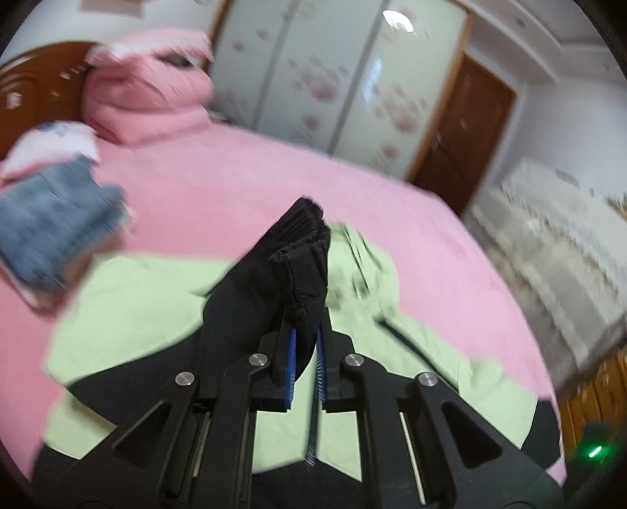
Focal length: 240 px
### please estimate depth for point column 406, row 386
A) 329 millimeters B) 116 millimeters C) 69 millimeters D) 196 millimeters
C)

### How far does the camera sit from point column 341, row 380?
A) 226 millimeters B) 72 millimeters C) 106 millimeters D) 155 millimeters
B)

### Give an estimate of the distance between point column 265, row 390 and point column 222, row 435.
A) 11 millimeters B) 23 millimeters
B)

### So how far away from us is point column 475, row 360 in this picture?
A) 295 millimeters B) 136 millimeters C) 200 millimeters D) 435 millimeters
A)

